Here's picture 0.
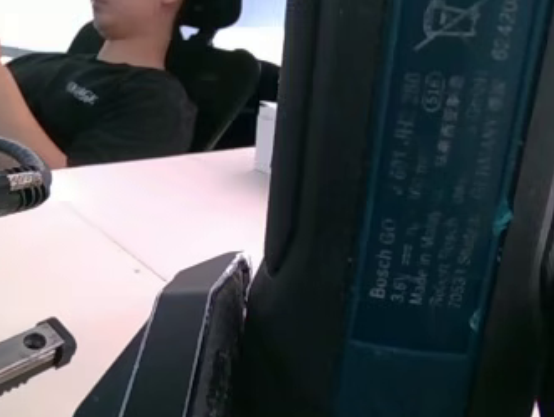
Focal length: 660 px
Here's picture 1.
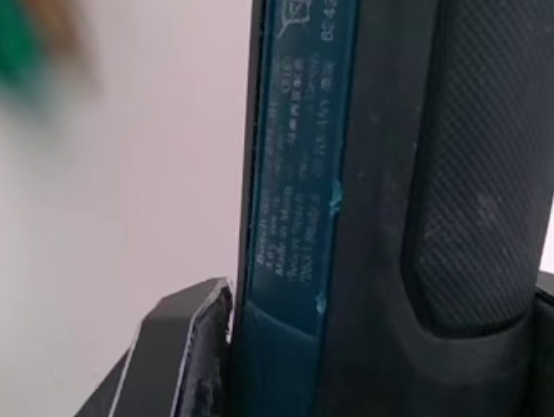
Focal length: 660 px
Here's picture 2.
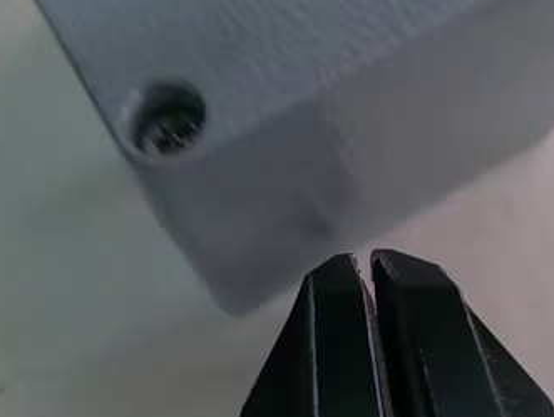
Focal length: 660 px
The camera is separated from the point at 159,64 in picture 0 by one hundred twelve centimetres.
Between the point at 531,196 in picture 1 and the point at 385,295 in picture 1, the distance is two centimetres.
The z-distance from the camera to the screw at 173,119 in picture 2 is seven centimetres.
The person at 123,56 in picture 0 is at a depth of one hundred nine centimetres.
